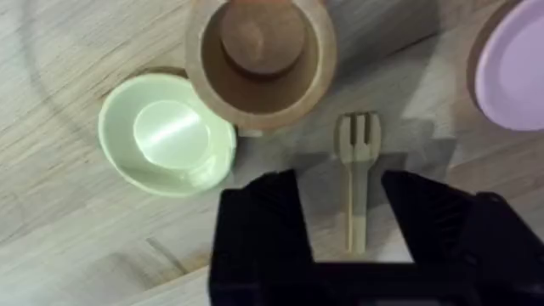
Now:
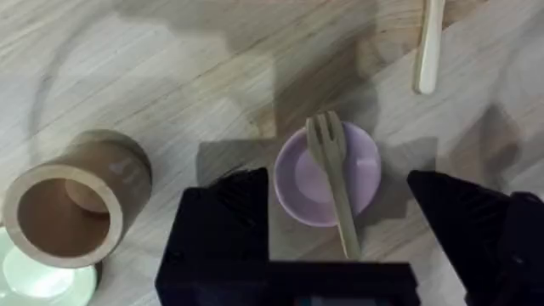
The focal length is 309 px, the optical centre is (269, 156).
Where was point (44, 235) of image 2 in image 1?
[219, 83]
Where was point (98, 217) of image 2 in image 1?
[255, 78]
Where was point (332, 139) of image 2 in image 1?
moved
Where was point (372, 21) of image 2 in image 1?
out of view
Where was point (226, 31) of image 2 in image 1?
out of view
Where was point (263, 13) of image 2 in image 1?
out of view
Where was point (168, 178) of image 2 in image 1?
[339, 40]
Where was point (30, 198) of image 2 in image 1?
[212, 24]
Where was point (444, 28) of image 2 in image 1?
out of view
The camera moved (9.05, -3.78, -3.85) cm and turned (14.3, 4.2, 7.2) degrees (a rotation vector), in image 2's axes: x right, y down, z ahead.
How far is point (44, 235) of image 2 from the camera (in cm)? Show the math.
Match in image 1: (219, 83)
Lens distortion: small
With the camera's turn undone = (219, 83) rotated by (-14.3, -4.2, -7.2) degrees = (193, 169)
Parallax in x = 193 − 44 = 149 px
Pixels from centre = 193 − 269 = -76 px
Depth = (focal length × move right − pixels from centre × move ahead) ÷ parallax = (309 × 9.05 − (-76) × (-3.85)) ÷ 149 = (2796.45 − 292.6) ÷ 149 = 2503.85 ÷ 149 = 16.8 cm
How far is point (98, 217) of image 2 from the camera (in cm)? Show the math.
Match in image 1: (255, 78)
Lens distortion: small
With the camera's turn undone = (255, 78) rotated by (-14.3, -4.2, -7.2) degrees = (228, 160)
Parallax in x = 228 − 98 = 130 px
Pixels from centre = 228 − 269 = -41 px
Depth = (focal length × move right − pixels from centre × move ahead) ÷ parallax = (309 × 9.05 − (-41) × (-3.85)) ÷ 130 = (2796.45 − 157.85) ÷ 130 = 2638.6 ÷ 130 = 20.3 cm
